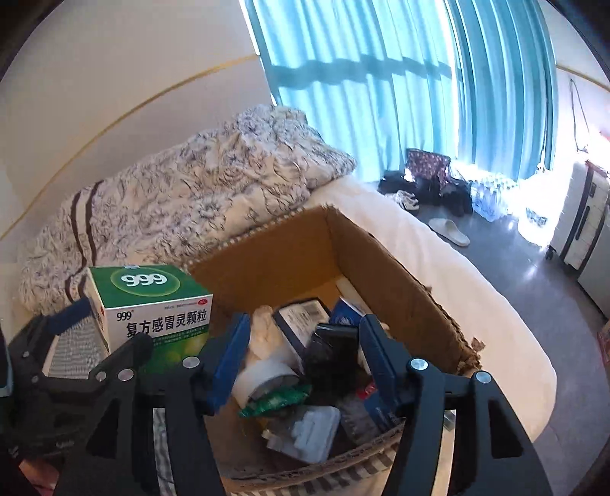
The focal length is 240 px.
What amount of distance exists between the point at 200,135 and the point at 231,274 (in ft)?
2.418

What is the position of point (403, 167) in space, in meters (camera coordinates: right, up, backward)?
(0.789, 0.705, -1.665)

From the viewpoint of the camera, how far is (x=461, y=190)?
4.457 feet

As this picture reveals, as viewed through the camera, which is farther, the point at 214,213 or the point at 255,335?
the point at 214,213

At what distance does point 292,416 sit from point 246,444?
6.6cm

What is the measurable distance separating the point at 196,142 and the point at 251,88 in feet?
1.834

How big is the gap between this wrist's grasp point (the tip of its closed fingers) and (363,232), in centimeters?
14.0

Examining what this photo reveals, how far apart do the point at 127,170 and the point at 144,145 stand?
34.8 centimetres

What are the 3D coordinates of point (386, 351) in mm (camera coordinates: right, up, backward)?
(33, -39, -87)

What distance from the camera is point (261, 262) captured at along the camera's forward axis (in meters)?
0.327

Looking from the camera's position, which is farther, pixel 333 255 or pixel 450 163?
pixel 450 163

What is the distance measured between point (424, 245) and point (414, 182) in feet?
4.602

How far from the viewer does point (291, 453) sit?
0.572ft

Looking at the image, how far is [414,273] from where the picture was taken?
0.356 meters

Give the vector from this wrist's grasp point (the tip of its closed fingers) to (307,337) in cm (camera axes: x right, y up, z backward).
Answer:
(0.2, -6.3, -14.6)

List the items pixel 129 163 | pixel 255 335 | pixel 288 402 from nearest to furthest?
pixel 288 402
pixel 255 335
pixel 129 163

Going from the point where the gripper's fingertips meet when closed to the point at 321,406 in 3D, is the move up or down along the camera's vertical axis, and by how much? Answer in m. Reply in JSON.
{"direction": "down", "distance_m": 0.109}

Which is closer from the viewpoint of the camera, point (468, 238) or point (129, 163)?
point (129, 163)

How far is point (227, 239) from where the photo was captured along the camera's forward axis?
22.52 inches

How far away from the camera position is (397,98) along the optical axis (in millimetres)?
1302

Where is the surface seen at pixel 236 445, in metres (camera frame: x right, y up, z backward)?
(-0.070, -0.192, -0.174)

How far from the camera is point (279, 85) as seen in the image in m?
1.094

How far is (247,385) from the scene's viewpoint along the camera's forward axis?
0.218 meters

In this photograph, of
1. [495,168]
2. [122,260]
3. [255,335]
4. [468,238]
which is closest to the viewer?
[255,335]

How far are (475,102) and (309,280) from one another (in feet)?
6.699

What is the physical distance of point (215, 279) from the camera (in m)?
0.315

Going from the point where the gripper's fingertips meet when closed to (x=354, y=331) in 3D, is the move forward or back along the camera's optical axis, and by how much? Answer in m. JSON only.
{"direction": "forward", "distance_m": 0.090}
